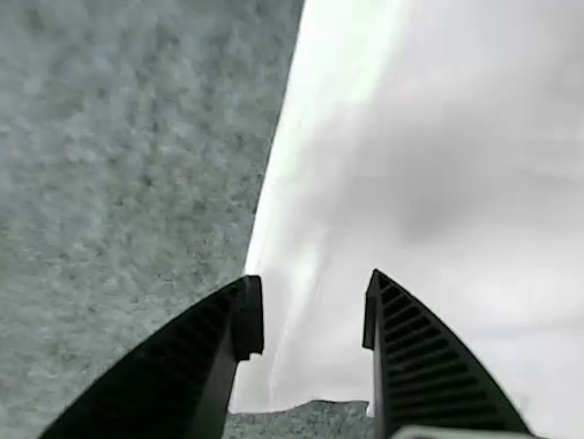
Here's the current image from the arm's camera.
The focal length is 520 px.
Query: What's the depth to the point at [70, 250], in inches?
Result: Around 6.0 inches
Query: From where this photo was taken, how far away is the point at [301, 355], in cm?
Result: Around 17.1 centimetres
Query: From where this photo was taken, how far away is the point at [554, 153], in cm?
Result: Around 14.2 centimetres
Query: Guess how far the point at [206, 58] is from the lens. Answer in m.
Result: Around 0.128 metres
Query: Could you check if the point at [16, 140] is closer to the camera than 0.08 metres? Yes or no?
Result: No
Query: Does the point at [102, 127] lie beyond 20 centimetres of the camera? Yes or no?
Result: No
